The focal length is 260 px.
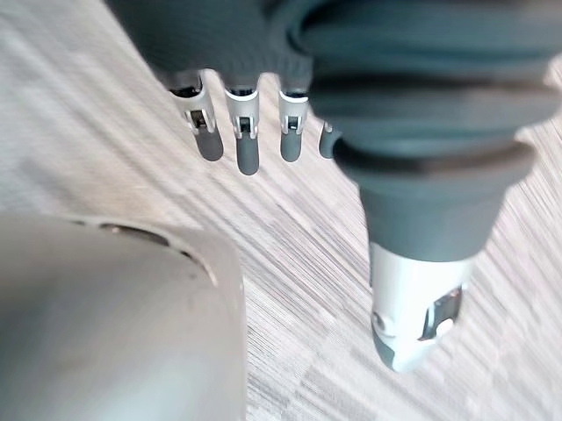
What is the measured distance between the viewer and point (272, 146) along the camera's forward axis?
611mm

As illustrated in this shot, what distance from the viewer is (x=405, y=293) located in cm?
12.1

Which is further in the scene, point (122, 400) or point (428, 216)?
point (122, 400)

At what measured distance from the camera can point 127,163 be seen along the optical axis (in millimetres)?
490

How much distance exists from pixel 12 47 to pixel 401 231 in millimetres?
677

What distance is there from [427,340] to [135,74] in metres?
0.62

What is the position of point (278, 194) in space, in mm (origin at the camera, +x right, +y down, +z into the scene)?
(-21, -52, 606)

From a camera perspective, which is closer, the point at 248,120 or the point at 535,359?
the point at 248,120

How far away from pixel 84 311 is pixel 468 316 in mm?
1013

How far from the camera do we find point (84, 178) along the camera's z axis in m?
0.46

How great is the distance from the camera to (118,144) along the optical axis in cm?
48.7

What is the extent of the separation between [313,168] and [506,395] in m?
1.01

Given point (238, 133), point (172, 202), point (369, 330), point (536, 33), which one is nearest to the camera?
point (536, 33)

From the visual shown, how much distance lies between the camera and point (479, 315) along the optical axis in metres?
0.86

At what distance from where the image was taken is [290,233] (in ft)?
2.00

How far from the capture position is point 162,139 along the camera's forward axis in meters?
0.52

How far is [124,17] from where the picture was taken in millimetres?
56

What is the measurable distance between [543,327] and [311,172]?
3.708ft

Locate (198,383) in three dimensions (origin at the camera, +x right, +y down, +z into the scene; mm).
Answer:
(-49, 90, 143)

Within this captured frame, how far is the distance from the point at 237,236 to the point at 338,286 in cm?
28.0

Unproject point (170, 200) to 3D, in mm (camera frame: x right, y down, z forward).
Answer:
(-226, -32, 513)

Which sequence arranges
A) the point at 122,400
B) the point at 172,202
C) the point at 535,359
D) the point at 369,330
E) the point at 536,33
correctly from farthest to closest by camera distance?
the point at 535,359, the point at 369,330, the point at 172,202, the point at 122,400, the point at 536,33

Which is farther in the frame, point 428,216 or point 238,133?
point 238,133
